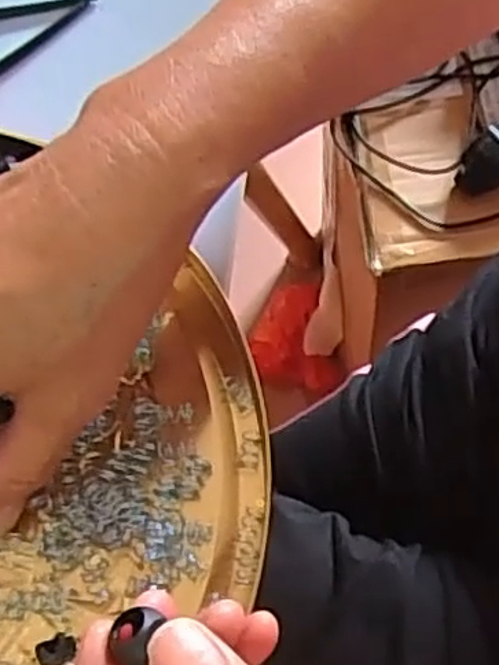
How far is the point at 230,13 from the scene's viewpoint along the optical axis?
26.9cm

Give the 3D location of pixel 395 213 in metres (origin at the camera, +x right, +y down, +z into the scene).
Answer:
(0.104, -0.083, 0.616)

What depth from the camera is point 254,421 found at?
30.8 centimetres

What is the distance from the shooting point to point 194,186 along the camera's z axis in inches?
9.79

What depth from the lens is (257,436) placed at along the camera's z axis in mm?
306

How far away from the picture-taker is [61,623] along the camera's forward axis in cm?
28.3

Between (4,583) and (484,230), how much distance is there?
1.398 feet

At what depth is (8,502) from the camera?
28.5 cm

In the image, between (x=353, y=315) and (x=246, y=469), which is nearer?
(x=246, y=469)

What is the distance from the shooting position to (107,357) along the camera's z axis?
0.826ft

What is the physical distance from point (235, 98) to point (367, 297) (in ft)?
1.606

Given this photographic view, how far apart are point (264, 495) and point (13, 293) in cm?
11.4

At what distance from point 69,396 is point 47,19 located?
207 mm

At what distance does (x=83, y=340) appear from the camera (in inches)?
9.68

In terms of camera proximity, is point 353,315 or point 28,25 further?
point 353,315

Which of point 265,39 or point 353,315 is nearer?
point 265,39

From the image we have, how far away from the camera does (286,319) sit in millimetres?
1004

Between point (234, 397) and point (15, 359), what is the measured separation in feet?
0.314

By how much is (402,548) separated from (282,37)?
25.3 centimetres

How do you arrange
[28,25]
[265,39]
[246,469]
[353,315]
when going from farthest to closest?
1. [353,315]
2. [28,25]
3. [246,469]
4. [265,39]

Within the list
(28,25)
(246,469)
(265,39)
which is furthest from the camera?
(28,25)

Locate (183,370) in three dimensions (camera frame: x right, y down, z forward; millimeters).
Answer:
(-27, 16, 347)

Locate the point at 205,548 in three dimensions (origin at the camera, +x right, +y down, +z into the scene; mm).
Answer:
(-15, 75, 289)
